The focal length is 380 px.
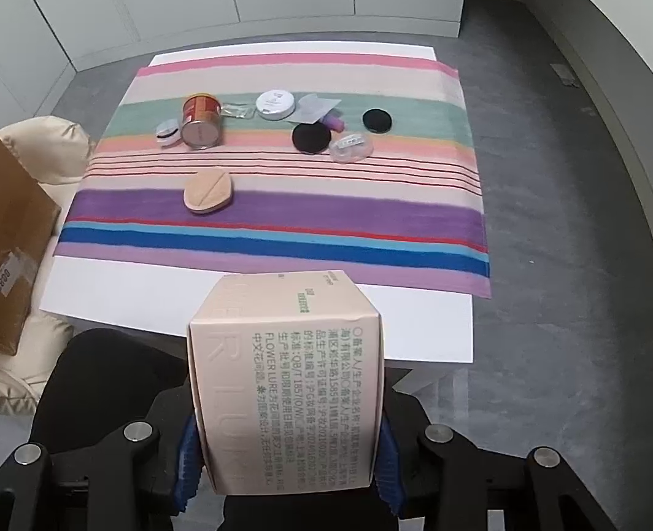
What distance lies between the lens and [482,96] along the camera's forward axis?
1.227m

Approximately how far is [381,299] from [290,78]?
40.8 centimetres

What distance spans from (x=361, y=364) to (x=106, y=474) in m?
0.061

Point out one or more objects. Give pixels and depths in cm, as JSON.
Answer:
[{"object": "pale pink printed carton", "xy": [288, 386], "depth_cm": 8.5}, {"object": "wooden lid", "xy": [208, 191], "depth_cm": 47.2}, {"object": "white round tin", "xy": [276, 105], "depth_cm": 53.0}, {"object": "white table", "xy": [143, 298], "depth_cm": 42.6}, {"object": "striped cloth", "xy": [282, 220], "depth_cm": 46.1}, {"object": "red can", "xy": [200, 122], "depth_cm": 47.6}]

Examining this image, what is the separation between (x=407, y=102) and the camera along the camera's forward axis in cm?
54.7

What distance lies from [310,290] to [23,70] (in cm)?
197.8

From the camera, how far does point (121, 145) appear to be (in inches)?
21.29

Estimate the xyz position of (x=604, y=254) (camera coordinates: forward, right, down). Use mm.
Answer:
(941, 871, -33)

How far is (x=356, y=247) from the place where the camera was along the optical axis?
443 millimetres

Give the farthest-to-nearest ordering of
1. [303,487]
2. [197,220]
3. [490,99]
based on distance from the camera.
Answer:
[490,99] → [197,220] → [303,487]

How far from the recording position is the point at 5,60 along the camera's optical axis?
1067mm

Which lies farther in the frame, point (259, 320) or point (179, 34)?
point (179, 34)

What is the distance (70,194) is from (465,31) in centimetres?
171.4

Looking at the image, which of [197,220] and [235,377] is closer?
[235,377]

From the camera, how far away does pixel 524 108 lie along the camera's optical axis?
1.199 m

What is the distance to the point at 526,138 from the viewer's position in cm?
113.4

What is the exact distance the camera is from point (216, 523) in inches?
27.39

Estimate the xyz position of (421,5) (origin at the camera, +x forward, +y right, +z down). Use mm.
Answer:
(1281, 433, -1081)
